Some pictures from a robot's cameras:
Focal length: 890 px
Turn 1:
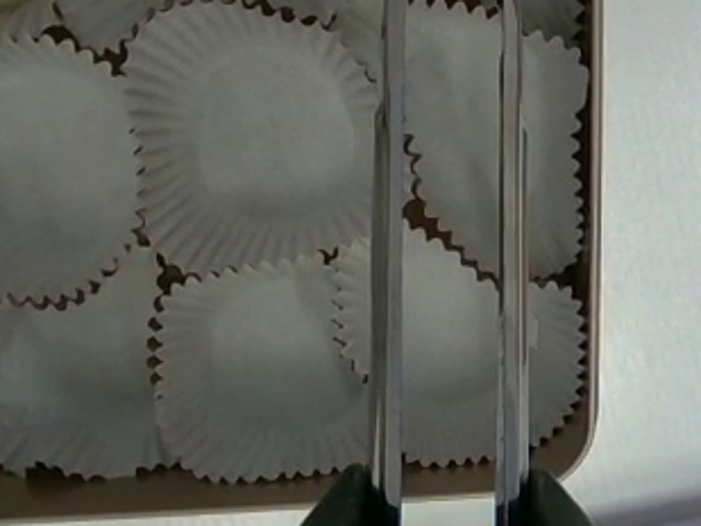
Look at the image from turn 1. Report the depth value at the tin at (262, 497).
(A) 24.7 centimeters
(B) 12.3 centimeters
(A) 24.7 centimeters

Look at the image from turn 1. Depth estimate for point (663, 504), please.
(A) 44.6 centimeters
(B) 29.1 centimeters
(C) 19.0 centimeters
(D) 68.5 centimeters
(B) 29.1 centimeters

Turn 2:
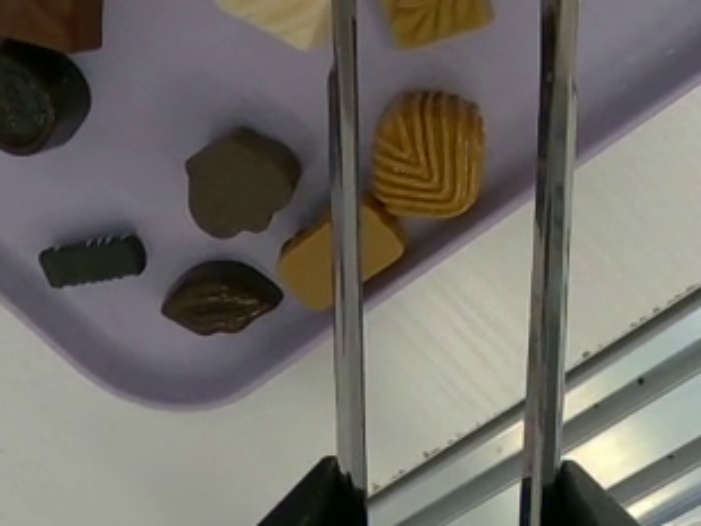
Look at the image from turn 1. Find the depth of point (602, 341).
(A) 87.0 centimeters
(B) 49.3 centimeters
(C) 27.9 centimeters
(C) 27.9 centimeters

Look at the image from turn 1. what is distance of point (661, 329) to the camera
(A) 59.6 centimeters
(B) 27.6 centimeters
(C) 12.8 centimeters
(B) 27.6 centimeters

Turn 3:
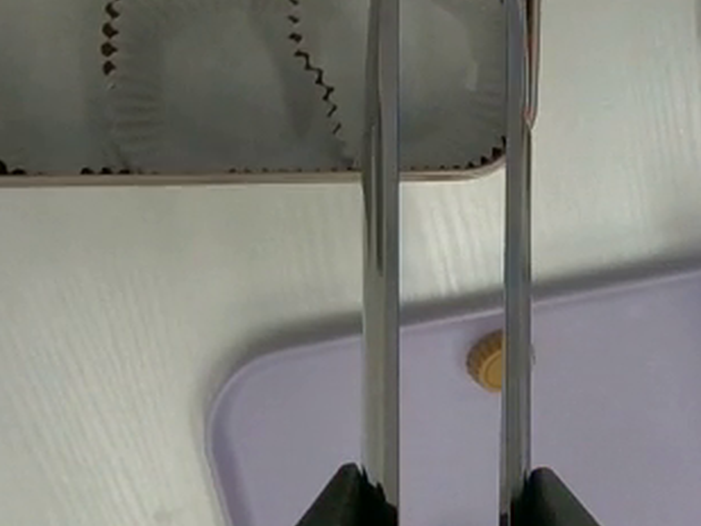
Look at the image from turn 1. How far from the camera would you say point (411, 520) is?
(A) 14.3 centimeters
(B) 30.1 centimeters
(B) 30.1 centimeters

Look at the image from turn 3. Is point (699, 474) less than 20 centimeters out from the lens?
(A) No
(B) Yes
(A) No

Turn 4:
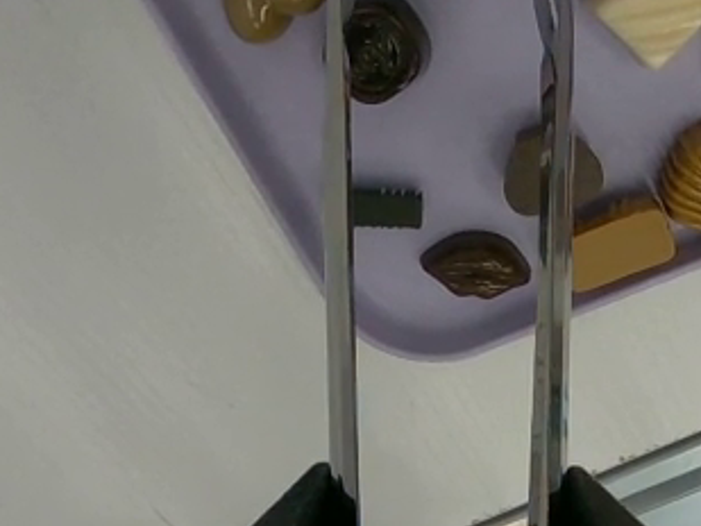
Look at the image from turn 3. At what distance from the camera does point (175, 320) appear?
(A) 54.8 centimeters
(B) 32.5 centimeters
(B) 32.5 centimeters

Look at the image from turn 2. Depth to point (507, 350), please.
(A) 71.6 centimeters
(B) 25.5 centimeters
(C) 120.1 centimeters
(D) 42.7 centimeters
(B) 25.5 centimeters

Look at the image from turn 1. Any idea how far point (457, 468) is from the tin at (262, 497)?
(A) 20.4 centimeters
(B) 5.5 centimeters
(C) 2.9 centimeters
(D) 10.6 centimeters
(B) 5.5 centimeters

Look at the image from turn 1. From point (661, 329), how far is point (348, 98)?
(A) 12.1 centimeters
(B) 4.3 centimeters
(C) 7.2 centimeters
(A) 12.1 centimeters

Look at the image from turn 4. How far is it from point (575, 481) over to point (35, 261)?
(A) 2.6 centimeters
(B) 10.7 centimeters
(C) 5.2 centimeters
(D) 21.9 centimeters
(D) 21.9 centimeters

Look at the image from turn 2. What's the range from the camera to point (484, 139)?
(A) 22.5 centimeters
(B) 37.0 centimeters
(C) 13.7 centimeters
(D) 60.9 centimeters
(A) 22.5 centimeters

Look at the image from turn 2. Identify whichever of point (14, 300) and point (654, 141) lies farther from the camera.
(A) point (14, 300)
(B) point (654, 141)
(A) point (14, 300)

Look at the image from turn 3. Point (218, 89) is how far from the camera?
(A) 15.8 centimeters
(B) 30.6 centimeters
(B) 30.6 centimeters

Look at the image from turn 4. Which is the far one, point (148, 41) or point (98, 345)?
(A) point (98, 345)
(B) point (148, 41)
(A) point (98, 345)

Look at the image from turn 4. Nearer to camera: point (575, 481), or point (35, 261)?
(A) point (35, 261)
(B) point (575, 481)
(B) point (575, 481)

